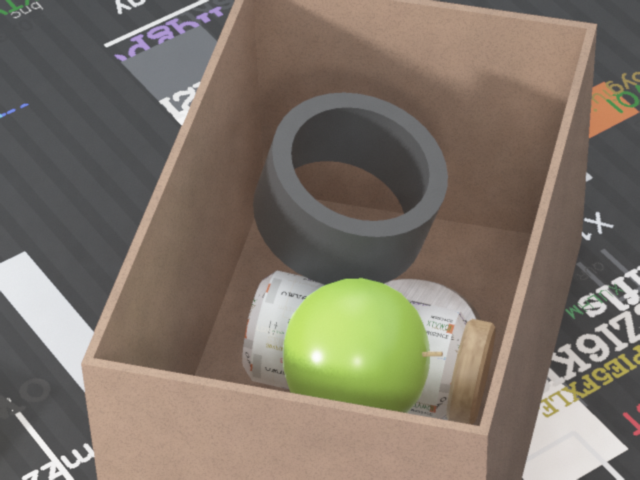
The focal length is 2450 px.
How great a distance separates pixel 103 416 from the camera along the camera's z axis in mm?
1210

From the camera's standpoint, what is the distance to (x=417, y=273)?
1450 mm

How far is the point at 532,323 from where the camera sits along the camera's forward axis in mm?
1266

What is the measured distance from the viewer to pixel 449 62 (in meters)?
1.39

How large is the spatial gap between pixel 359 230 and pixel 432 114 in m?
0.16

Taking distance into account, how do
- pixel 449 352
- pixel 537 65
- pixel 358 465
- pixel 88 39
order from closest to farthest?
pixel 358 465 < pixel 449 352 < pixel 537 65 < pixel 88 39

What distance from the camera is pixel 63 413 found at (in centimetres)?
138.6

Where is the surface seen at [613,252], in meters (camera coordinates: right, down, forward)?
(0.175, 0.007, 1.462)

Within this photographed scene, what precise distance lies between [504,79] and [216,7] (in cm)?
30.3

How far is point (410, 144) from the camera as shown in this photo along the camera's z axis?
1330mm

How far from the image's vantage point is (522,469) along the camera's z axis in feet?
4.39

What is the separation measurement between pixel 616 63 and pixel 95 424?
0.51m

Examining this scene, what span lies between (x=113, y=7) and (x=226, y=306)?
0.941 ft

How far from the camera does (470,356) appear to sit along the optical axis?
1.29m

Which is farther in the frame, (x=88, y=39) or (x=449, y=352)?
(x=88, y=39)

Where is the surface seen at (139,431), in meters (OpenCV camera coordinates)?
(-0.089, 0.095, 1.211)

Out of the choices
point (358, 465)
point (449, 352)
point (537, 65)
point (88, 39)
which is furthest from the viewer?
point (88, 39)

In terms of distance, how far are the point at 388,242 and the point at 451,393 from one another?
8.6 cm

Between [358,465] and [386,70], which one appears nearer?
[358,465]

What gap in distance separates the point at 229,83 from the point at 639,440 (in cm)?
30.2

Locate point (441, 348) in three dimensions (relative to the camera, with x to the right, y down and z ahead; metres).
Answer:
(0.064, 0.057, 1.287)

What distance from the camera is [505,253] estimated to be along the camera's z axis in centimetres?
146.0
